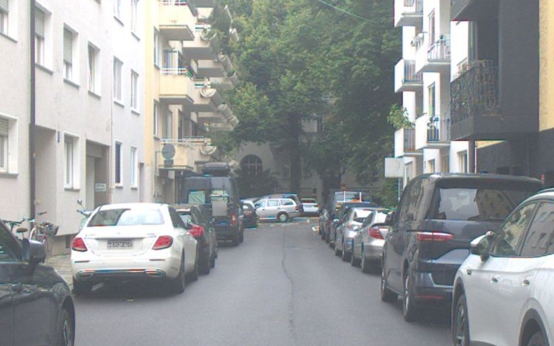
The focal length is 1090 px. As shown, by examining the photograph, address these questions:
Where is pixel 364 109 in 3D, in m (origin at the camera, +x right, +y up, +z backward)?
(4.77, 3.31, -59.12)

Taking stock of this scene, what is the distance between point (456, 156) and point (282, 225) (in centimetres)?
2521

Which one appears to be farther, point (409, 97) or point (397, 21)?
point (409, 97)

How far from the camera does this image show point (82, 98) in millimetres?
31456

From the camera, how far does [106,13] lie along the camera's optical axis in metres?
35.4

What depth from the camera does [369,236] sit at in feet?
81.2

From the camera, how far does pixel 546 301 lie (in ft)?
21.8

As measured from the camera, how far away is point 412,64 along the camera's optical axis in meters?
43.5

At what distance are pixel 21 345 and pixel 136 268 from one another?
11.1m

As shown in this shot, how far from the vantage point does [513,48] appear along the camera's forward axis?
24.2 meters

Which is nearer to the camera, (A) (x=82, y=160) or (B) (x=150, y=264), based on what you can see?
(B) (x=150, y=264)

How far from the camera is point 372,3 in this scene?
57.5 m

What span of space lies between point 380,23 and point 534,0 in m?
30.9

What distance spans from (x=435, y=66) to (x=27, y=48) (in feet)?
53.2

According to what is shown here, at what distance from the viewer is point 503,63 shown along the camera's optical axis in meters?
24.1

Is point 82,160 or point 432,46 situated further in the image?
point 432,46

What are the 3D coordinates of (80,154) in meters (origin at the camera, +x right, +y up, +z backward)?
(-5.61, 0.52, -31.15)

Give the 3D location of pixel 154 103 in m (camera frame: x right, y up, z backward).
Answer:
(-4.97, 2.73, -44.63)

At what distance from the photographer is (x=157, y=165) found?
149 feet

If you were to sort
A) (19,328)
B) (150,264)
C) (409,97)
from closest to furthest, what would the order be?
(19,328) < (150,264) < (409,97)

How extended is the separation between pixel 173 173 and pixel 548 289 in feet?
148

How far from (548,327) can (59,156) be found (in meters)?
22.8

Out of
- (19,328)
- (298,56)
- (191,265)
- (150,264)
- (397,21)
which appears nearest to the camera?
(19,328)
